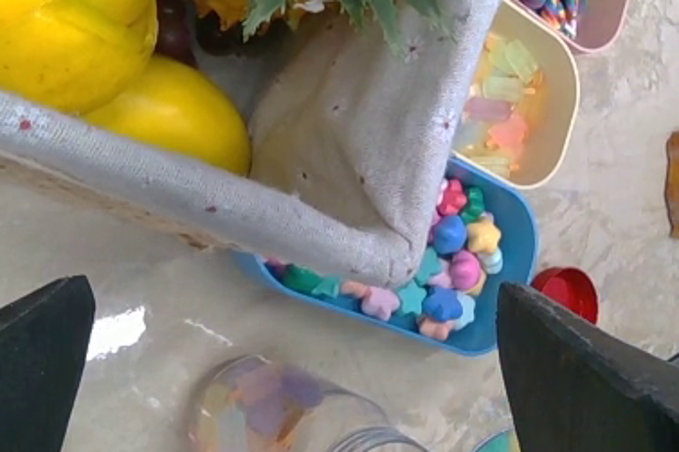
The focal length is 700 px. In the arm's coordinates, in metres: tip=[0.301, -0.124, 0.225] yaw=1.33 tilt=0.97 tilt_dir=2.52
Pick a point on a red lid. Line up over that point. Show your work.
Red lid: pixel (568, 285)
Spot straight below the gripper: (89, 240)
Gap right in the picture ~ 0.332 m
Gap up in the picture ~ -0.039 m
Picture right, in the arm's axes = (cos(yaw), sin(yaw)) = (cos(1.33), sin(1.33)) = (0.238, 0.971)
Picture up, in the arm's axes = (-sin(yaw), cos(yaw)) = (-0.971, 0.238)
Move = gap right * picture right + gap up * picture up = 0.332 * (0.238, 0.971) + (-0.039) * (-0.971, 0.238) = (0.117, 0.313) m
Goal = tip + move = (0.301, -0.124) + (0.117, 0.313) = (0.418, 0.189) m
Distance to move = sqrt(0.117**2 + 0.313**2) = 0.334 m
Already lined up (within 0.02 m)? 0.334 >= 0.02, so no
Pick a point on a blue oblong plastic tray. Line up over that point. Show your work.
Blue oblong plastic tray: pixel (505, 200)
Spot straight below the gripper: (89, 240)
Gap right in the picture ~ 0.237 m
Gap up in the picture ~ 0.021 m
Picture right, in the arm's axes = (cos(yaw), sin(yaw)) = (cos(1.33), sin(1.33)) = (0.238, 0.971)
Picture up, in the arm's axes = (-sin(yaw), cos(yaw)) = (-0.971, 0.238)
Move = gap right * picture right + gap up * picture up = 0.237 * (0.238, 0.971) + 0.021 * (-0.971, 0.238) = (0.036, 0.235) m
Goal = tip + move = (0.301, -0.124) + (0.036, 0.235) = (0.337, 0.111) m
Distance to move = sqrt(0.036**2 + 0.235**2) = 0.238 m
Already lined up (within 0.02 m)? 0.238 >= 0.02, so no
